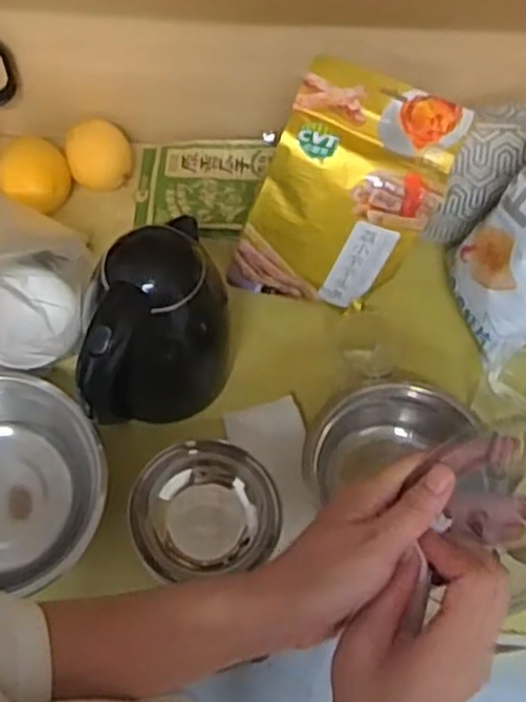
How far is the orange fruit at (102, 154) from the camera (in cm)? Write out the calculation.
Edges: (98, 118), (98, 191)
Real size ~ 9.2 cm
Size in pixels = 191 - 118 = 73 px
Focal length ~ 760 px
Distance = focal length * real size / size in pixels = 760 * 9.2 / 73 = 95.8 cm
